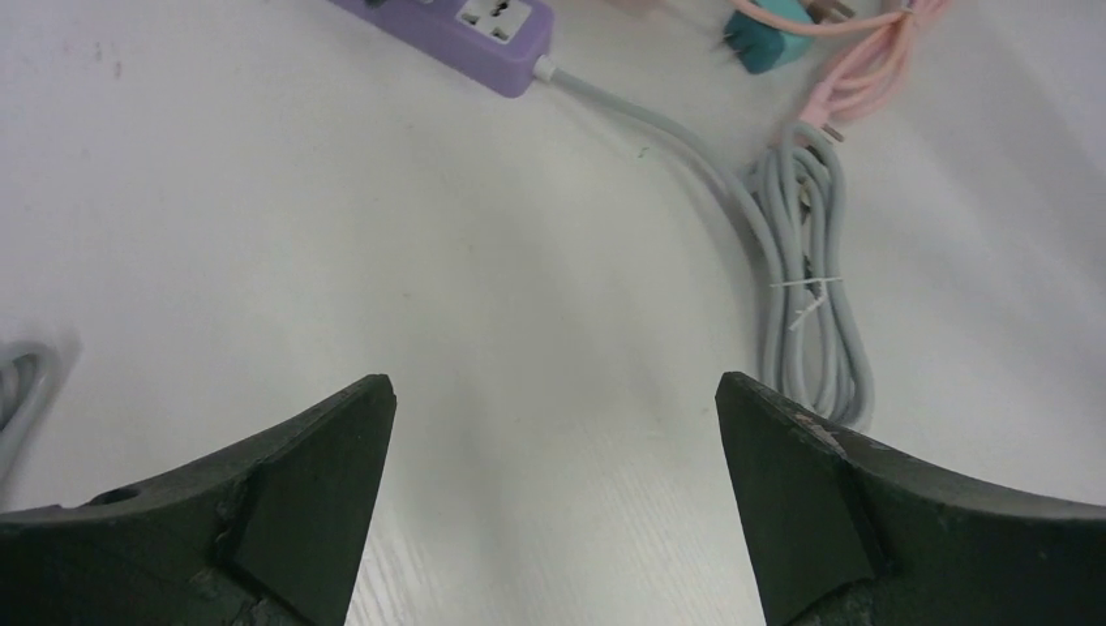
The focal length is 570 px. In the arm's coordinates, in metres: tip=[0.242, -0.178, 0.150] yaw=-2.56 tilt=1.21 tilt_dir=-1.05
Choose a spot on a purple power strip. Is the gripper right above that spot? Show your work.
Purple power strip: pixel (493, 59)
Going straight down, the gripper lands at: (509, 441)
Offset right in the picture: about -0.017 m
Offset up in the picture: about 0.207 m
Picture right, in the arm's axes = (cos(yaw), sin(yaw)) = (cos(-2.56), sin(-2.56)) = (-0.836, -0.549)
Picture up, in the arm's axes = (-sin(yaw), cos(yaw)) = (0.549, -0.836)
Move = offset right * picture right + offset up * picture up = -0.017 * (-0.836, -0.549) + 0.207 * (0.549, -0.836) = (0.128, -0.164) m
Goal = tip + move = (0.242, -0.178) + (0.128, -0.164) = (0.370, -0.342) m
Length of the move = sqrt(0.128^2 + (-0.164)^2) = 0.208 m
Lined up (within 0.02 m)? 0.208 >= 0.02, so no
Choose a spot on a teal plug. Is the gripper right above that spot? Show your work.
Teal plug: pixel (766, 46)
Going straight down, the gripper lands at: (509, 441)
Offset right in the picture: about 0.156 m
Offset up in the picture: about 0.249 m
Picture right, in the arm's axes = (cos(yaw), sin(yaw)) = (cos(-2.56), sin(-2.56)) = (-0.836, -0.549)
Picture up, in the arm's axes = (-sin(yaw), cos(yaw)) = (0.549, -0.836)
Move = offset right * picture right + offset up * picture up = 0.156 * (-0.836, -0.549) + 0.249 * (0.549, -0.836) = (0.006, -0.294) m
Goal = tip + move = (0.242, -0.178) + (0.006, -0.294) = (0.248, -0.472) m
Length of the move = sqrt(0.006^2 + (-0.294)^2) = 0.294 m
Lined up (within 0.02 m)? 0.294 >= 0.02, so no
